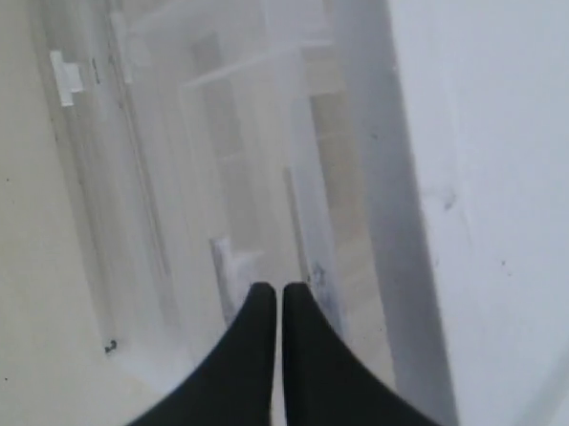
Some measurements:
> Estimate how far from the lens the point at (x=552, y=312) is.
Around 17 cm.
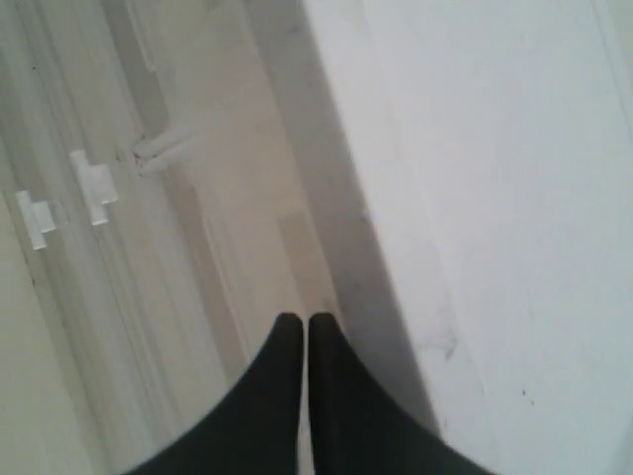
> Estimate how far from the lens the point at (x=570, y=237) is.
Around 18 cm.
